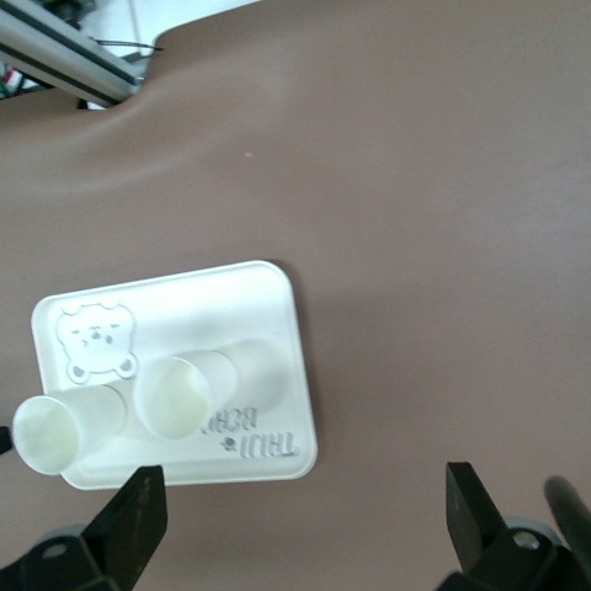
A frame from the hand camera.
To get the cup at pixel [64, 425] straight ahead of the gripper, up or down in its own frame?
down
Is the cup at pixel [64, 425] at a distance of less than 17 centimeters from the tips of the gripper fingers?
nope
